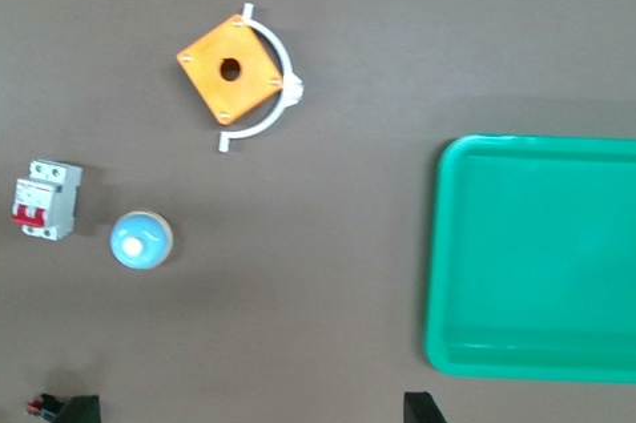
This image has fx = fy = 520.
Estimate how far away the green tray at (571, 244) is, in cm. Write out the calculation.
Real size ≈ 26.6 cm
Edges: (565, 380), (575, 138)
Size in pixels = √((575 - 565)² + (380 - 138)²) = 242 px
Depth = focal length × real size / size in pixels = 520 × 26.6 / 242 = 57.2 cm
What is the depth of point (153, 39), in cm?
54.0
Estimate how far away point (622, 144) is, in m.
0.529
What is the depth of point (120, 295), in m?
0.588
